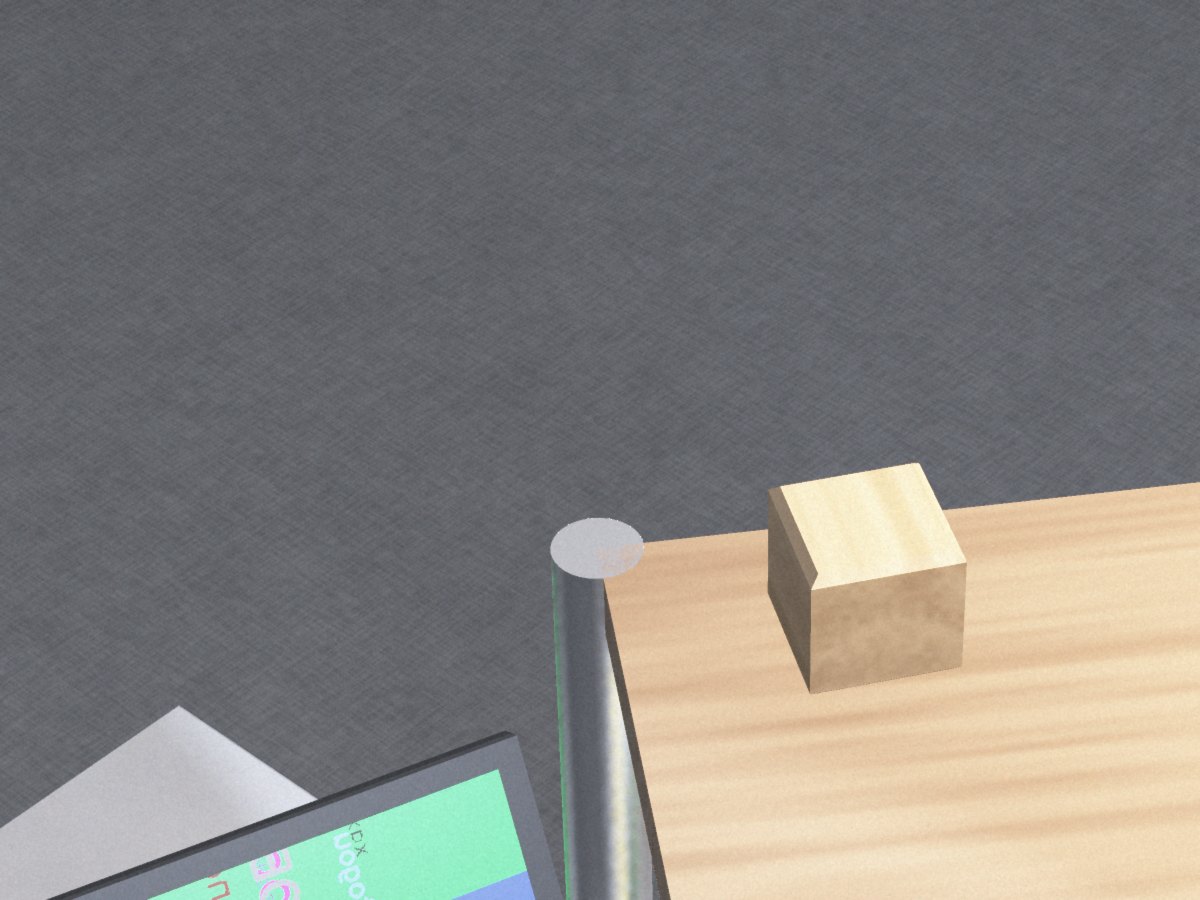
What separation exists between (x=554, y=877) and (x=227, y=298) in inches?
64.05

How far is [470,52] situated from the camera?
9.896 ft

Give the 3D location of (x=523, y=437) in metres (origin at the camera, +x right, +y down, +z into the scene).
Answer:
(-0.053, -0.009, 2.634)

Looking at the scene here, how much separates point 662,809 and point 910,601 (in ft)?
0.154

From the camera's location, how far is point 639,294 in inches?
108.64

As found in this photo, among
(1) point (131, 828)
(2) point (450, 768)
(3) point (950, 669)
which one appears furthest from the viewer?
(1) point (131, 828)

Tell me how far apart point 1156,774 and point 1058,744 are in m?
0.015

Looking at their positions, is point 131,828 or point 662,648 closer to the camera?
point 662,648

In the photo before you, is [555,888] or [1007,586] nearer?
[1007,586]

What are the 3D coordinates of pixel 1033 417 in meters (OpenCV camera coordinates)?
(0.303, -0.023, 2.636)

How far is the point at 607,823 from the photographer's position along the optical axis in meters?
0.607

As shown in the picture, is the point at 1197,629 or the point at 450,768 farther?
the point at 450,768

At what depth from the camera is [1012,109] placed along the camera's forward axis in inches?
115.48

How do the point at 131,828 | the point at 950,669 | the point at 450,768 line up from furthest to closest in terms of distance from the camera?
the point at 131,828, the point at 450,768, the point at 950,669

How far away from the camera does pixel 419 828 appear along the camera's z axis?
116.3 cm

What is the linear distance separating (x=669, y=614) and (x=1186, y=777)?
82 millimetres

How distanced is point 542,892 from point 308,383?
153.0 centimetres

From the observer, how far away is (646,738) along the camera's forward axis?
54.7 cm

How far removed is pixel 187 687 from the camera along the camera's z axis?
8.013 ft

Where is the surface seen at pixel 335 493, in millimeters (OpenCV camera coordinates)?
(-182, 30, 2591)

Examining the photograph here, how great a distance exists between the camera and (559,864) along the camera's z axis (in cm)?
230.9

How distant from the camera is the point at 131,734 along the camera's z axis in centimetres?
240.9

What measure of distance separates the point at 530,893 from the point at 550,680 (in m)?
1.260
